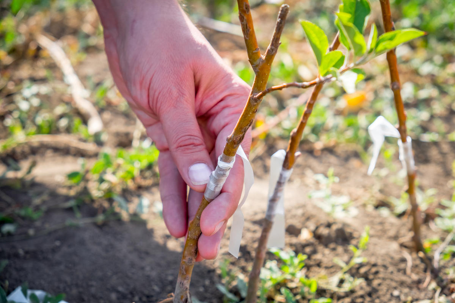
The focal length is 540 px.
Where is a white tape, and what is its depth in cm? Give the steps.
Pixel: (238, 211)
Endpoints: (233, 255), (240, 146)
Span in the image = sqrt((240 - 233)^2 + (255 - 146)^2) = 109 px
Physical span ≈ 7.7 cm
Depth = focal length * physical span / span in the image = 540 * 7.7 / 109 = 38.1 cm
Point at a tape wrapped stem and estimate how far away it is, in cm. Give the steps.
Pixel: (277, 194)
Endpoints: (267, 219), (286, 169)
Span in the image = sqrt((286 - 267)^2 + (219 - 169)^2) = 53 px
Physical span ≈ 4.1 cm
Depth = focal length * physical span / span in the image = 540 * 4.1 / 53 = 41.8 cm
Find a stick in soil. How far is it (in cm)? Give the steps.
Pixel: (73, 84)
Endpoints: (40, 34), (100, 130)
Span in the image = sqrt((100 - 40)^2 + (130 - 34)^2) = 113 px
Physical span ≈ 16.5 cm
Depth = focal length * physical span / span in the image = 540 * 16.5 / 113 = 78.8 cm
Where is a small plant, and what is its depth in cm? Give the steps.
Pixel: (343, 274)
Endpoints: (334, 291), (369, 227)
Span in the image = sqrt((369 - 334)^2 + (291 - 227)^2) = 73 px
Physical span ≈ 6.3 cm
Depth = focal length * physical span / span in the image = 540 * 6.3 / 73 = 46.6 cm
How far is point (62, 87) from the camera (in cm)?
80.2
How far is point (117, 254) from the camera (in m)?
0.506
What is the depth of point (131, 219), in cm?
56.1
